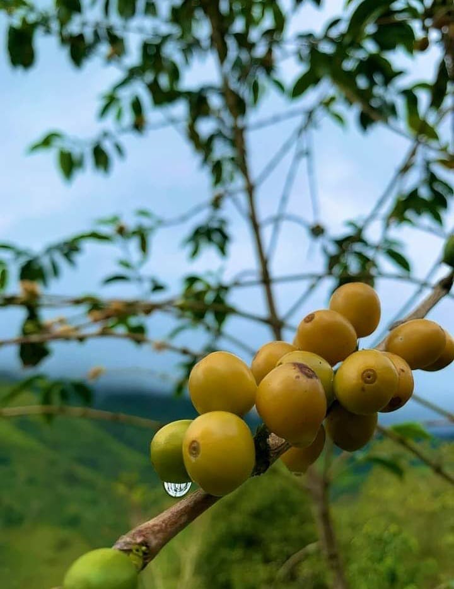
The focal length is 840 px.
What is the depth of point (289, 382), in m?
0.151
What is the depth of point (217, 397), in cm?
15.7
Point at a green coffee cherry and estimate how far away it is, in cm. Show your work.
Position in the image: (170, 452)
Endpoints: (169, 482), (173, 421)
Span in pixels = √((173 - 169)² + (482 - 421)²) = 61 px
Actual span ≈ 1.2 cm
Distance from the camera = focal length · actual span / span in pixels = 840 · 1.2 / 61 = 16.5 cm
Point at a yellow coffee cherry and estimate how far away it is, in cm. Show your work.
Position in the image: (219, 452)
Endpoints: (215, 411), (222, 495)
Span in pixels = √((222 - 215)² + (495 - 411)²) = 84 px
Actual span ≈ 1.5 cm
Distance from the camera = focal length · actual span / span in pixels = 840 · 1.5 / 84 = 15.0 cm
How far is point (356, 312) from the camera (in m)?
0.194
